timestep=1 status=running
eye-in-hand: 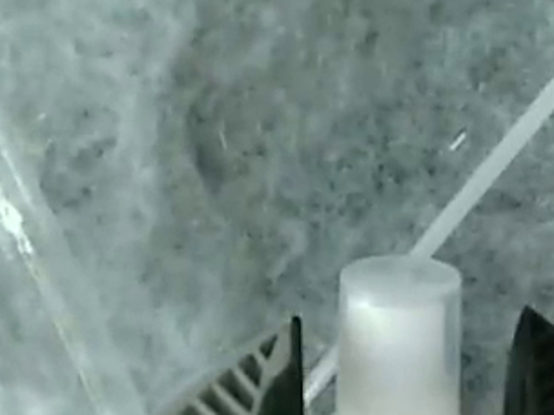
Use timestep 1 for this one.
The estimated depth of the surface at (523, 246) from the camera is 4.7 in.
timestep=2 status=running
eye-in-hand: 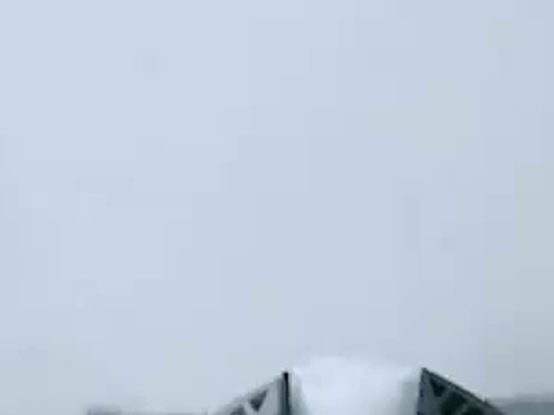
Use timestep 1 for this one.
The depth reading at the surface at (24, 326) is 5.4 in.
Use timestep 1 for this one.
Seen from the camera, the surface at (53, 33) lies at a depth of 5.0 in.
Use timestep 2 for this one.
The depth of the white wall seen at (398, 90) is 18.6 in.
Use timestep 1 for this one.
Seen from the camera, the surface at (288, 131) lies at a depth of 4.9 in.
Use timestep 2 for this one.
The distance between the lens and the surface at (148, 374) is 22.9 in.
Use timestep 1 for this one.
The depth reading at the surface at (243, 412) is 4.2 in.
